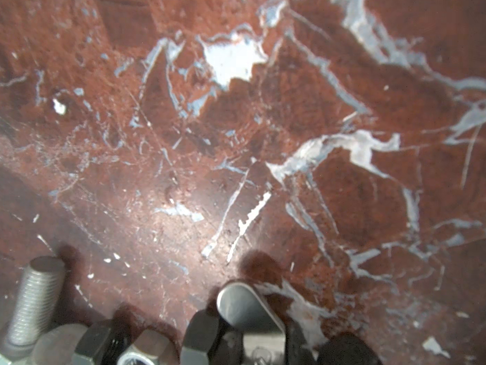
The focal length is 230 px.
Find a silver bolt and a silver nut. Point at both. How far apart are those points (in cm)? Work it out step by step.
Silver bolt: at (44, 273), depth ≈ 10.4 cm
Silver nut: at (148, 364), depth ≈ 10.0 cm
Gap across the image ≈ 6.0 cm
Depth gap = 10.4 - 10.0 = 0.4 cm
Distance = √(gap across the image² + depth gap²) = √(6.0² + 0.4²) = 6.0 cm
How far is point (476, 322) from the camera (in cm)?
8.0
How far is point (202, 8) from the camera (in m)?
0.078
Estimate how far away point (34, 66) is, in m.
0.097
